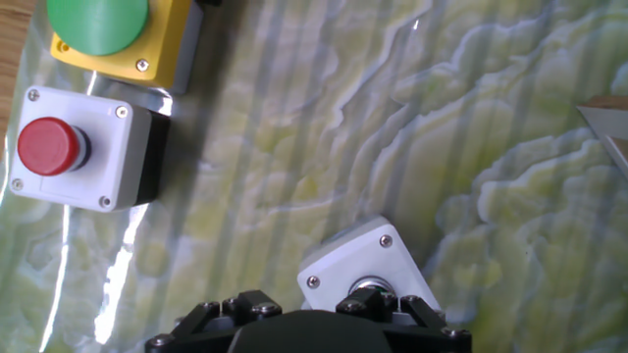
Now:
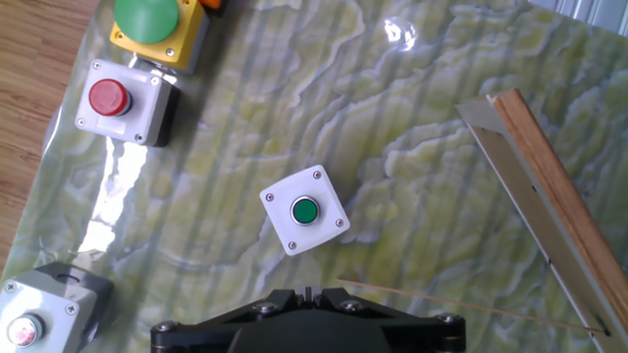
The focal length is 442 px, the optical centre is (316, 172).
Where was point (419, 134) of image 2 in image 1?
[526, 155]
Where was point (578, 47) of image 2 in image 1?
out of view
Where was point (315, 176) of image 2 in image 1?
[383, 244]
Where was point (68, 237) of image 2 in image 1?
[29, 340]
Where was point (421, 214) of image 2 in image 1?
[537, 273]
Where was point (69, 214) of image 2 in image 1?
[28, 307]
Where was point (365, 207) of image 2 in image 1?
[452, 269]
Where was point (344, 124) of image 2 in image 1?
[411, 147]
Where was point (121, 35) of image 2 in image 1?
[66, 46]
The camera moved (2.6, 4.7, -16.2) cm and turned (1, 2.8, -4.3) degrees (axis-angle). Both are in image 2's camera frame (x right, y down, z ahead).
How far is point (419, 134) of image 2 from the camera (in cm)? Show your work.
In image 1: (526, 155)
Lens distortion: small
Without the rotation = (526, 155) rotated by (-1, -2.8, 4.3) degrees = (500, 178)
Disparity in x = 500 − 419 = 81 px
Pixels from centre = 500 − 316 = 184 px
Depth = (focal length × move right − pixels from centre × move ahead) ÷ disparity = (442 × 2.6 − 184 × (-16.2)) ÷ 81 = (1149.2 − (-2980.8)) ÷ 81 = 4130 ÷ 81 = 51.0 cm
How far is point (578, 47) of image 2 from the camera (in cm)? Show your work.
In image 1: out of view, so can't triangulate
Depth ≈ 51.5 cm
